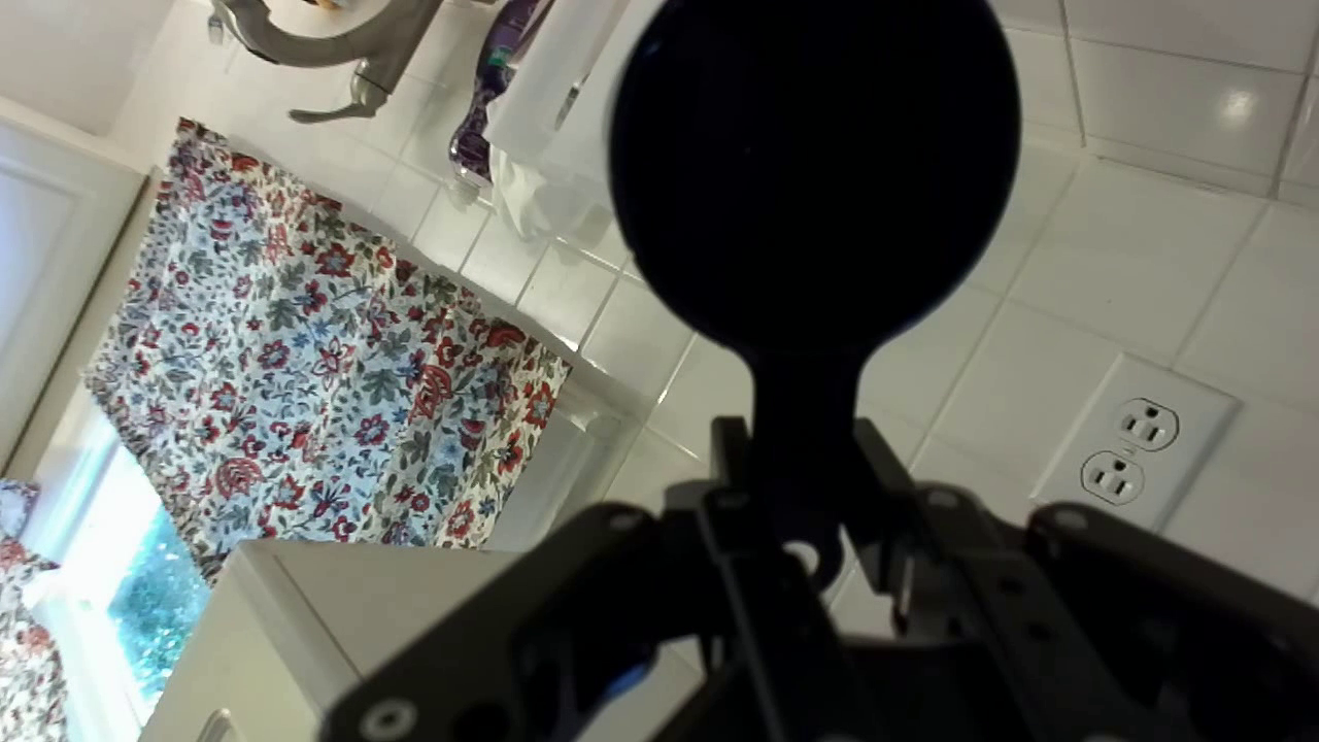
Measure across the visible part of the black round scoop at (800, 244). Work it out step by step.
Real span ≈ 6.6 cm
Opposite edges: (628, 244), (985, 244)
Span in the image = 985 - 628 = 357 px
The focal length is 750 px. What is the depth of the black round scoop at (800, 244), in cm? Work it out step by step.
Distance from the camera = focal length · real span / span in the image = 750 · 6.6 / 357 = 13.9 cm
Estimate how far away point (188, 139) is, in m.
1.08
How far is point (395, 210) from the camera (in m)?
0.97
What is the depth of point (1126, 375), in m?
0.49
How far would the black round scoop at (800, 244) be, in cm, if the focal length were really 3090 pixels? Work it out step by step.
Distance from the camera = focal length · real span / span in the image = 3090 · 6.6 / 357 = 57.1 cm
